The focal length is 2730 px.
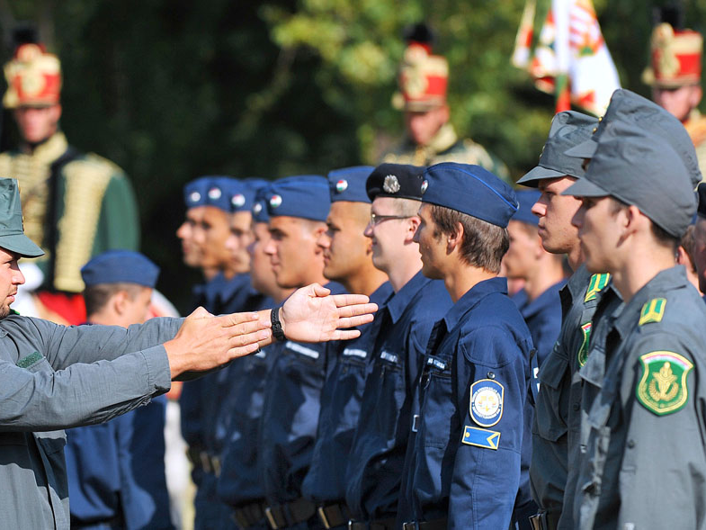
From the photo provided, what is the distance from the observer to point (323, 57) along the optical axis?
34189 millimetres

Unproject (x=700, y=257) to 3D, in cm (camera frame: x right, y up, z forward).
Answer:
(148, 3, 1164)

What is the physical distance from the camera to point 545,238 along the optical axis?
927cm

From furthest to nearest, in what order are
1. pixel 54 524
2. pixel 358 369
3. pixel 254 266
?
pixel 254 266, pixel 358 369, pixel 54 524

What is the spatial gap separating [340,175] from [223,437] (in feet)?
8.71

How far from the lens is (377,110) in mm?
31796

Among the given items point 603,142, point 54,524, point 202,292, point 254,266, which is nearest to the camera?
point 603,142

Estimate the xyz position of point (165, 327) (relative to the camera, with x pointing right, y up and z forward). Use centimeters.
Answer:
(-65, -22, 952)

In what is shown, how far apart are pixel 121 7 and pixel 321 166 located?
3.64 m

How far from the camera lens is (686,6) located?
85.9ft

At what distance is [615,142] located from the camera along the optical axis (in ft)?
22.9

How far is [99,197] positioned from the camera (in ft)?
65.7

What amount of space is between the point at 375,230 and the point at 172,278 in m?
29.1

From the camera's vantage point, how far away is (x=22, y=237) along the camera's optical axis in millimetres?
9060

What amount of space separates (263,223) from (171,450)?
659 cm

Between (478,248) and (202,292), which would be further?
(202,292)

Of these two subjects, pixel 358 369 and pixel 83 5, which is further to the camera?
pixel 83 5

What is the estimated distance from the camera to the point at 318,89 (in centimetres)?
3950

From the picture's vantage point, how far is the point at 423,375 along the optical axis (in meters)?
9.51

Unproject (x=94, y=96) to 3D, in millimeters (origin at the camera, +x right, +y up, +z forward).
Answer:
(-3576, 2330, 37829)

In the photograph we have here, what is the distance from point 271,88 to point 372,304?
29902mm

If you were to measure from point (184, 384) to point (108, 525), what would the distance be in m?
4.02

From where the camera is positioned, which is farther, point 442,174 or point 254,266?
point 254,266
